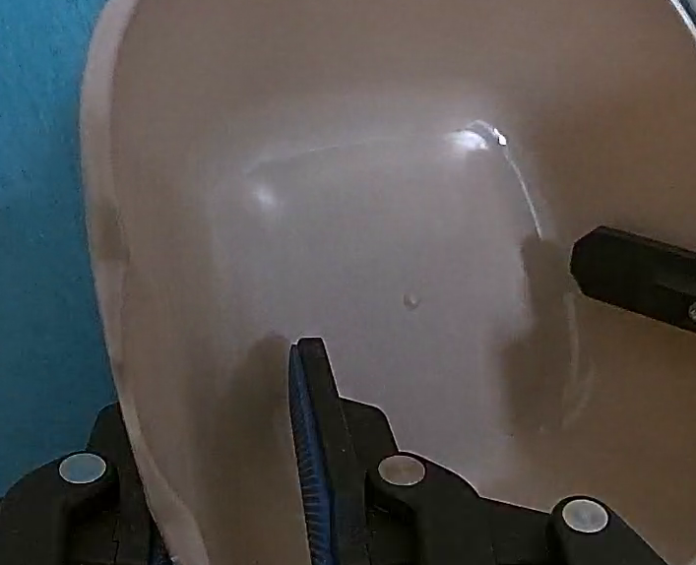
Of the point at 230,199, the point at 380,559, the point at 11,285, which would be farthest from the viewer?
the point at 230,199

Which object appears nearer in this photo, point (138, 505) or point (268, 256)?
point (138, 505)

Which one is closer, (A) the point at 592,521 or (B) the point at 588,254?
(A) the point at 592,521

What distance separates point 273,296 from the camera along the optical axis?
0.455 ft

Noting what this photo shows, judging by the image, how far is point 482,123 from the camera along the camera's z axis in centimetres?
15.9

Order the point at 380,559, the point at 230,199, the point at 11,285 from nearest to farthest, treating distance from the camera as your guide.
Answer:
the point at 380,559 < the point at 11,285 < the point at 230,199

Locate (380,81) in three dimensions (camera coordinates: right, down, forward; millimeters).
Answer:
(9, -48, 141)

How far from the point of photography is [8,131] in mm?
113

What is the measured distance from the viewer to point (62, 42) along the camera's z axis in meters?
0.123

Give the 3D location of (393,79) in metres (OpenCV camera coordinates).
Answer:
(0.012, -0.049, 0.142)

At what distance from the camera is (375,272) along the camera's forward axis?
0.149 m

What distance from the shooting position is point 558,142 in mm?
155

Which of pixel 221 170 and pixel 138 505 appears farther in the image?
pixel 221 170

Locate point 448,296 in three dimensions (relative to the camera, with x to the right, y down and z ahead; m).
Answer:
(0.026, 0.004, 0.154)

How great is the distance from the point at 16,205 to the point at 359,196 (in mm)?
81

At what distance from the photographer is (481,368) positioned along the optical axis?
155 mm

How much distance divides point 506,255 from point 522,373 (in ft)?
0.104

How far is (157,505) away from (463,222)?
111 mm

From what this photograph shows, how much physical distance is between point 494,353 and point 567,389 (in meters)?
0.025

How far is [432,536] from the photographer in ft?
0.229

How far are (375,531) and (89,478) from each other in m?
0.039

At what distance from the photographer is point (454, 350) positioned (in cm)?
15.3

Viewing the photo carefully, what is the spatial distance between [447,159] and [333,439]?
0.304ft
